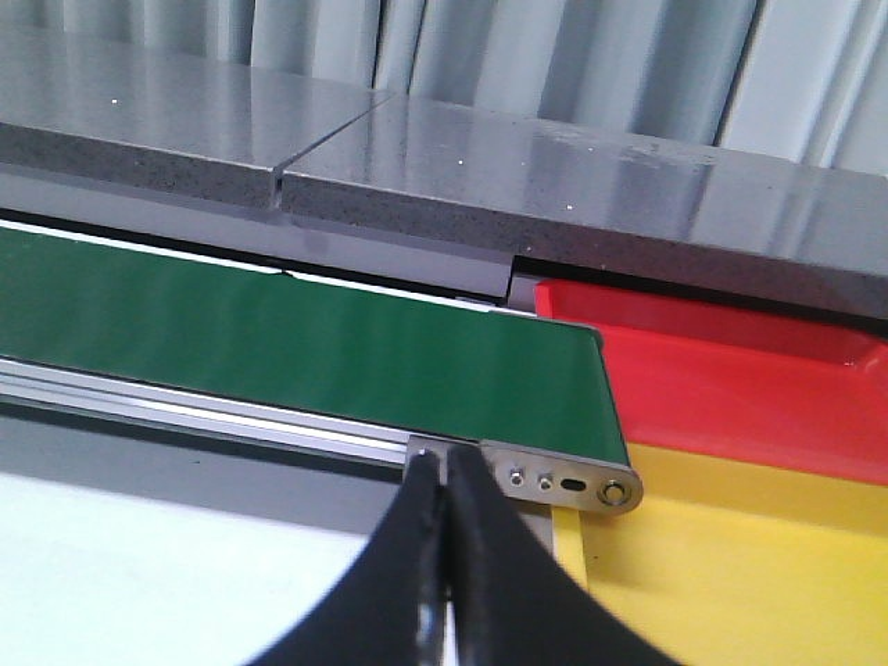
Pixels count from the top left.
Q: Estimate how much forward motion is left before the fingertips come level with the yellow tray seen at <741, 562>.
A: 20.1 centimeters
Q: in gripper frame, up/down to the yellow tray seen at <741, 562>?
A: down: 18.4 centimeters
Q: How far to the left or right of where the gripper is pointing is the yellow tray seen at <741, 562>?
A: right: 16.1 centimeters
